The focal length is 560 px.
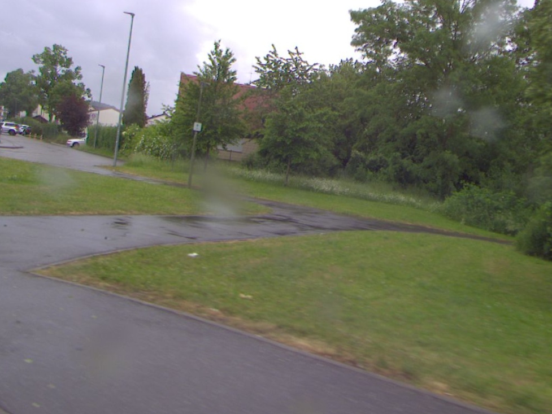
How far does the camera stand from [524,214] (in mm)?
23098

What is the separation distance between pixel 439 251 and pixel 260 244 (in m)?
4.96

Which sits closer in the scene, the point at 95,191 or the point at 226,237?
the point at 226,237

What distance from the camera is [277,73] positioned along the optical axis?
47.0 m

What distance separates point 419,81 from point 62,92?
6208cm

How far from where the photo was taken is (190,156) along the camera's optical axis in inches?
1621

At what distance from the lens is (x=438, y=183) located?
38368mm

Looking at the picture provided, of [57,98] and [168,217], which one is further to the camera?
[57,98]

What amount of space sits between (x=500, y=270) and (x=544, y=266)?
3116mm

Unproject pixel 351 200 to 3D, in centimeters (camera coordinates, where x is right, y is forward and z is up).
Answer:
(394, 2857, 32)

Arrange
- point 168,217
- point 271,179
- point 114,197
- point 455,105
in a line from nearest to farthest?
point 168,217 → point 114,197 → point 455,105 → point 271,179

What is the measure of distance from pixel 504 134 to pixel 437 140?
544cm

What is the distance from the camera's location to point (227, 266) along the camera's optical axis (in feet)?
25.3

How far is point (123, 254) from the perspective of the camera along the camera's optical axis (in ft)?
26.7

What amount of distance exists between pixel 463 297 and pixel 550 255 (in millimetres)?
9365

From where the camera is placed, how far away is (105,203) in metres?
13.4

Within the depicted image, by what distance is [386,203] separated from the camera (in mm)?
29814

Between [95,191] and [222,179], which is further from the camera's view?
[222,179]

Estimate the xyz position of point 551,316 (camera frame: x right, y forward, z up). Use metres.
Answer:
(3.90, 7.67, -1.48)

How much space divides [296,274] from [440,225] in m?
16.9

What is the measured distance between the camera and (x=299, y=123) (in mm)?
30702

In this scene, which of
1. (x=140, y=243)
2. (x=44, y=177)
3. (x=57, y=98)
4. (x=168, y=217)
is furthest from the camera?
(x=57, y=98)

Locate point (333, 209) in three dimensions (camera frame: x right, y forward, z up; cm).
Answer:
(246, 2367, -9)
